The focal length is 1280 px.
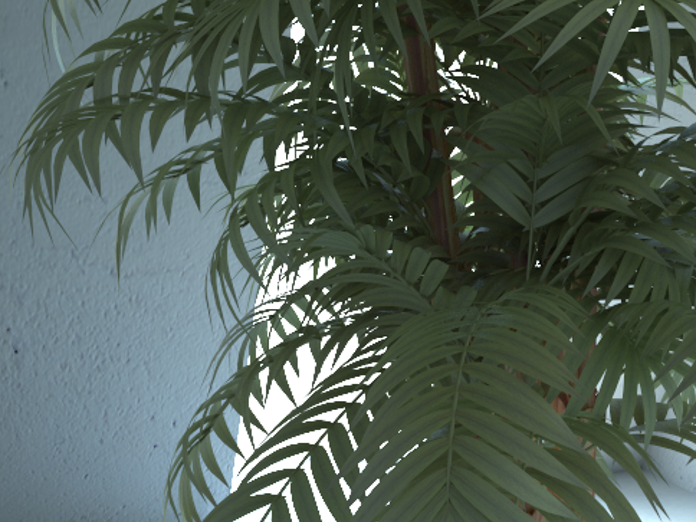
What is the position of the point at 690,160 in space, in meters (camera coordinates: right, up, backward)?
(0.24, 0.07, -0.88)

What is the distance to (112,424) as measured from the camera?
267cm

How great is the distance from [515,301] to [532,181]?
109 mm

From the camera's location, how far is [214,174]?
2.30m

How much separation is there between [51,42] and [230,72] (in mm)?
292

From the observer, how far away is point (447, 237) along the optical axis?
44.5 inches

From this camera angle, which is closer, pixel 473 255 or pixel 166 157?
pixel 473 255

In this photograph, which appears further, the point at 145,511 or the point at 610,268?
the point at 145,511

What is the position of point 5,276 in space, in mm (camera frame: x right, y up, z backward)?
(-596, -25, -2329)

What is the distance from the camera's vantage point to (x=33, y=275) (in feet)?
7.69

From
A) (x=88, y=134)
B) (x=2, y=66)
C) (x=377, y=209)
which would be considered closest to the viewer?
(x=88, y=134)

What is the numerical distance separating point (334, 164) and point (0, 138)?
117 centimetres

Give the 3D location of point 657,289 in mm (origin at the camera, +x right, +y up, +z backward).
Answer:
(237, -23, -960)

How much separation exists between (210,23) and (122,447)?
1912 millimetres

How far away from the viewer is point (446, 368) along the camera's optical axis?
2.63 feet

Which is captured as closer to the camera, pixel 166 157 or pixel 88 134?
pixel 88 134

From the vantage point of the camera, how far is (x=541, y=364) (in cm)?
78

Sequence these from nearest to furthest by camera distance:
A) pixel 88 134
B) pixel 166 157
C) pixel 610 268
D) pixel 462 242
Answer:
pixel 88 134, pixel 610 268, pixel 462 242, pixel 166 157

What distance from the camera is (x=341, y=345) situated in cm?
116

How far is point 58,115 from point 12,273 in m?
1.37

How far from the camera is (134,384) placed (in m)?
2.60

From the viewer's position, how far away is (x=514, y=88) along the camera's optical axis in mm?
1037

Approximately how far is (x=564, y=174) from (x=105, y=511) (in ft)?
6.71
